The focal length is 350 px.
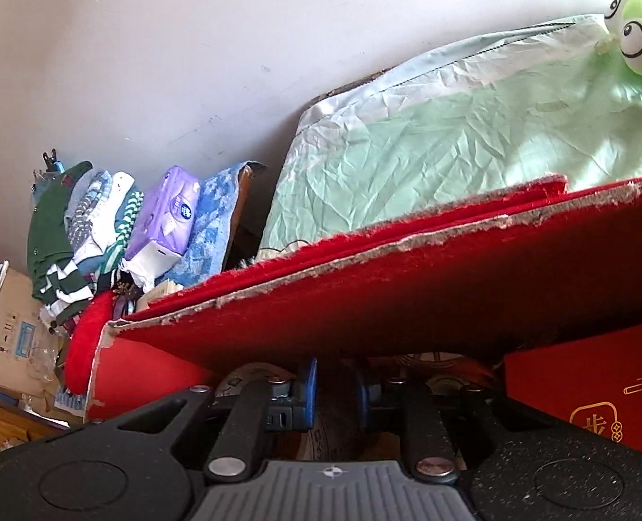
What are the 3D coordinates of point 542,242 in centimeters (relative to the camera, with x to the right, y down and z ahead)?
(6.3, -0.6, 8.6)

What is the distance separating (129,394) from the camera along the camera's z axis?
7.30 inches

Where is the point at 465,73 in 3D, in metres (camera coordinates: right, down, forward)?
(0.152, -0.201, 0.316)

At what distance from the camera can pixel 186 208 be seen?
49.7 centimetres

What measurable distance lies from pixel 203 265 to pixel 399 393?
1.235ft

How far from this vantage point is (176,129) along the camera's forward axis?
57.4 centimetres

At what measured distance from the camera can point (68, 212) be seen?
46.8 centimetres

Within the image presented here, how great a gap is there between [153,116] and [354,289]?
1.953 feet

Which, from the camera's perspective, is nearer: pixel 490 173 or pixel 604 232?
pixel 604 232

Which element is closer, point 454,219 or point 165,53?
point 454,219

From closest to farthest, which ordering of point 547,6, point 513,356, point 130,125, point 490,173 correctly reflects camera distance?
point 513,356, point 490,173, point 547,6, point 130,125

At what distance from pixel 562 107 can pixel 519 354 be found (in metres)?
0.231

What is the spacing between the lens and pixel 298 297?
4.98 inches

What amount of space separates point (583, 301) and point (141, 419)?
0.492ft

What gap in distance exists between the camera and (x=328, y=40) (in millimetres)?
399

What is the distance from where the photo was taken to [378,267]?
4.14 inches

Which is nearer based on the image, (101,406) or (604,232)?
(604,232)

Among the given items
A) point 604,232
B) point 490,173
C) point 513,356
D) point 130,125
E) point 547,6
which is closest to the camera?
point 604,232

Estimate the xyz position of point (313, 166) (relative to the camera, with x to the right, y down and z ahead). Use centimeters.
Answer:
(-0.9, -10.2, 37.6)

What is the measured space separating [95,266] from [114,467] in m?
0.588

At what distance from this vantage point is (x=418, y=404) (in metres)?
0.079

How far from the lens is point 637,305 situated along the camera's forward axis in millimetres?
105

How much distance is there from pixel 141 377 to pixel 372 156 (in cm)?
27.4
